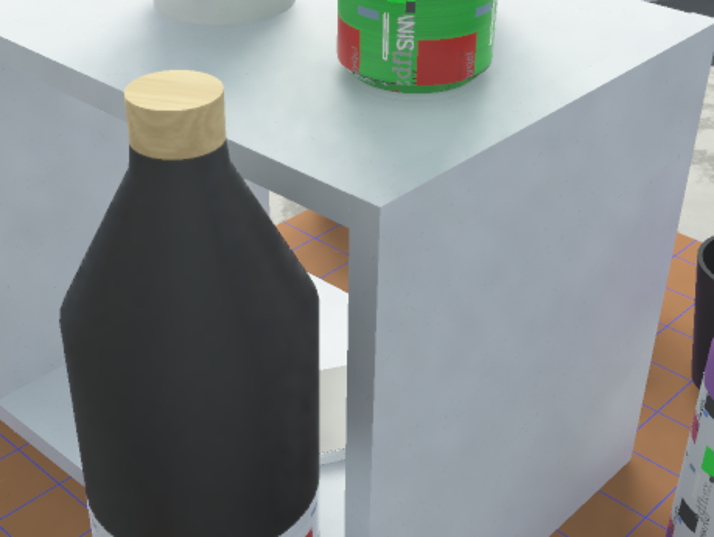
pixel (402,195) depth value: 381mm
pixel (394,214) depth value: 381mm
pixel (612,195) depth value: 506mm
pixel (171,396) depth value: 349mm
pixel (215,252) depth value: 346mm
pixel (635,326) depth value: 589mm
